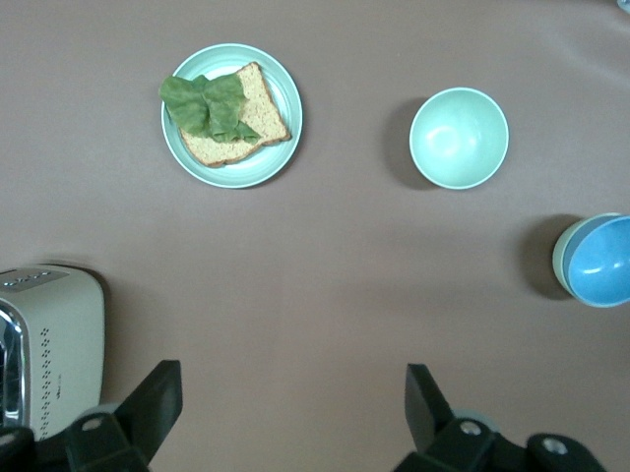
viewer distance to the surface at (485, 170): 20.8 in
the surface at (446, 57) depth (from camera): 21.8 in
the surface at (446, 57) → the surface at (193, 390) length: 25.3 in
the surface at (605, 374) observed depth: 23.9 in
